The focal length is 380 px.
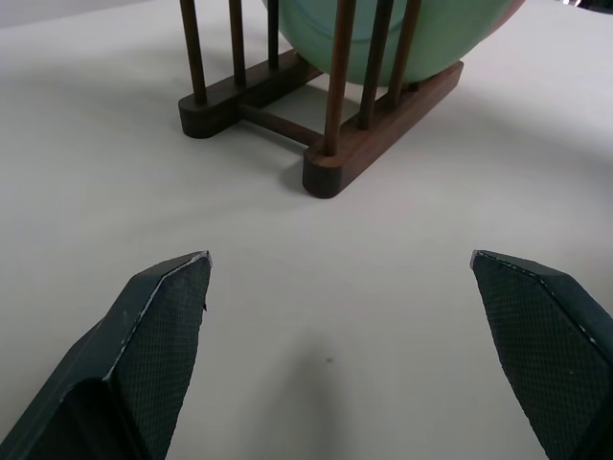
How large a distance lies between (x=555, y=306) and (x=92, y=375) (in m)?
0.080

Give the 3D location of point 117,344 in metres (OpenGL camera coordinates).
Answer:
(-0.030, -0.018, -0.060)

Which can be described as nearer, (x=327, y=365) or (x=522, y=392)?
(x=522, y=392)

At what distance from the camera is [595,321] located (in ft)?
0.210

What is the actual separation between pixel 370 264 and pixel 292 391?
6.9 centimetres

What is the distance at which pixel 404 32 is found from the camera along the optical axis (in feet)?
0.694

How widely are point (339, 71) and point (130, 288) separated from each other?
14.7 cm

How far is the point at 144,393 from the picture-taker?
0.209ft

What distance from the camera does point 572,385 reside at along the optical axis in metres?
0.065

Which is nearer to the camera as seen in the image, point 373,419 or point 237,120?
point 373,419

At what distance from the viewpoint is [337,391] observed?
0.424 feet

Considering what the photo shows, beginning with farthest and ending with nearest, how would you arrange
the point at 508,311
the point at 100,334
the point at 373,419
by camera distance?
the point at 373,419
the point at 508,311
the point at 100,334

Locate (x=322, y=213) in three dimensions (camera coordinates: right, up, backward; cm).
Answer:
(0.9, 1.0, -19.9)

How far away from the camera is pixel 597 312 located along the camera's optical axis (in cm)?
6.6

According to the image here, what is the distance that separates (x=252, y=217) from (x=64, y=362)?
0.448ft

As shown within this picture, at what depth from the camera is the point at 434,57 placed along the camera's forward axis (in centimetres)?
23.6

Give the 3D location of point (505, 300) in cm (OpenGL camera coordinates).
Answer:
(4.6, -1.6, -8.7)

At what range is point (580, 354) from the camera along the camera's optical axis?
0.207ft

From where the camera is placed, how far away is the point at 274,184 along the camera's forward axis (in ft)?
0.705

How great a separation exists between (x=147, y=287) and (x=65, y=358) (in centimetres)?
1.8

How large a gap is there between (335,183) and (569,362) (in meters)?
0.152

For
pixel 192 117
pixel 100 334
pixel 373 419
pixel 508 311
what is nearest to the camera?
pixel 100 334

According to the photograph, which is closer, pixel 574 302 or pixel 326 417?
pixel 574 302
